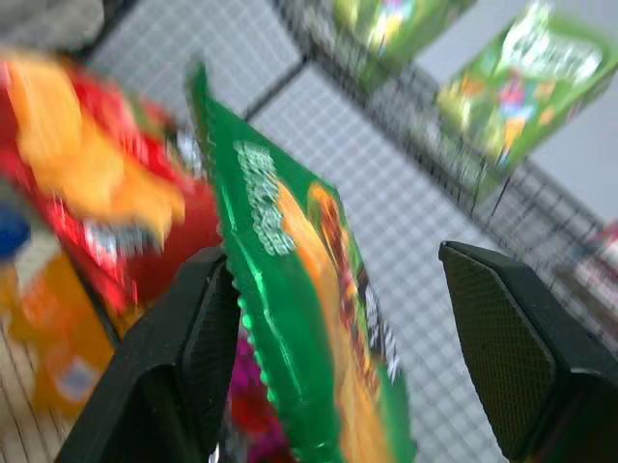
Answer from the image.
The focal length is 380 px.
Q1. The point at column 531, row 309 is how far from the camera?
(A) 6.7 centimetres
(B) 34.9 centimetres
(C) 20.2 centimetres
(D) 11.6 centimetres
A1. (A) 6.7 centimetres

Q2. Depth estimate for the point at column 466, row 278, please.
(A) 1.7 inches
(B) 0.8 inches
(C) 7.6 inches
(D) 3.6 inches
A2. (D) 3.6 inches

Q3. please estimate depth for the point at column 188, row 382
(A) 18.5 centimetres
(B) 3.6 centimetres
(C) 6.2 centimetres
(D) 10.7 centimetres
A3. (C) 6.2 centimetres

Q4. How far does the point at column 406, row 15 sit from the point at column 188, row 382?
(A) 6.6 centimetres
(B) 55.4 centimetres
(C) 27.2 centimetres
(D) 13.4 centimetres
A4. (C) 27.2 centimetres

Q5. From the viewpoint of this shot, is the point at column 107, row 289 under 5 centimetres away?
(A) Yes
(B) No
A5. (B) No

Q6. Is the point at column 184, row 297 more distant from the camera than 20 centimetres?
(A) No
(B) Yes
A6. (A) No

